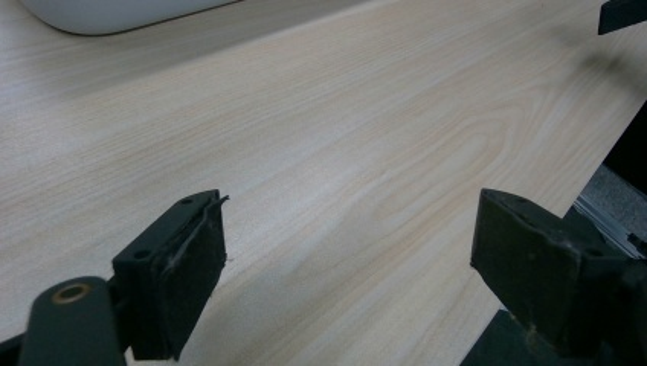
What's the depth to the surface at [424, 232] (metres)?
=> 0.161 m
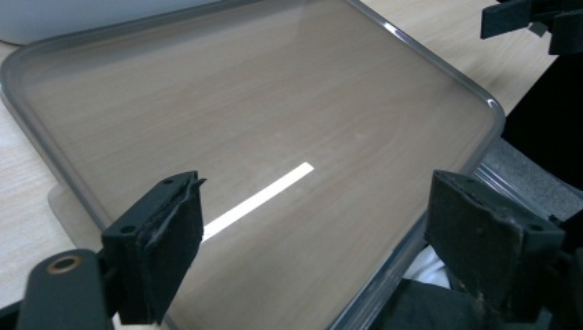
What's the depth to the surface at [508, 26] (metres)?
=> 0.253 m
